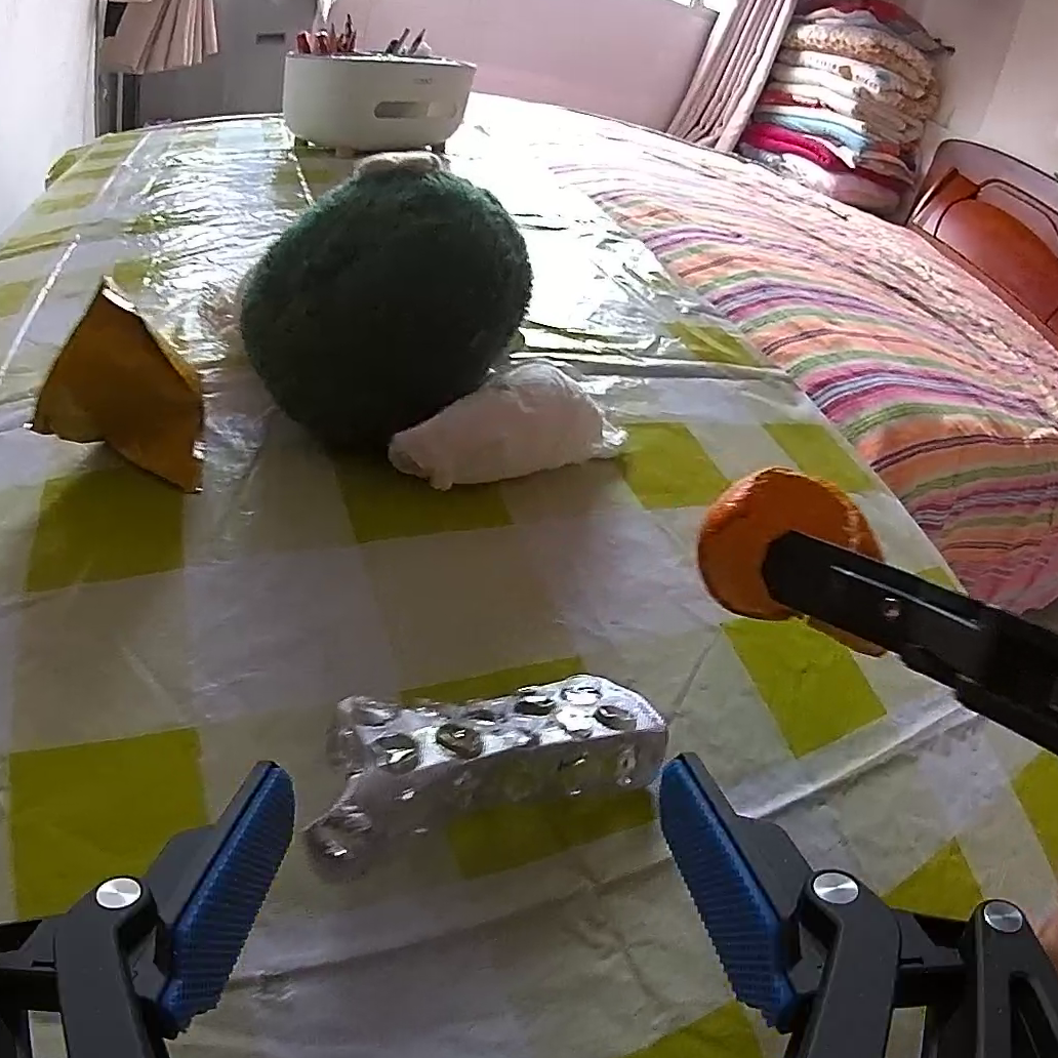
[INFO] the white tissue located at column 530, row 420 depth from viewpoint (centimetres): 21
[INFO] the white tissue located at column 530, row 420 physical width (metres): 0.04
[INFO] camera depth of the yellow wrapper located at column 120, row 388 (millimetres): 185
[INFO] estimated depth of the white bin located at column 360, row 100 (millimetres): 489
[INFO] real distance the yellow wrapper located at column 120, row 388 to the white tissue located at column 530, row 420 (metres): 0.15
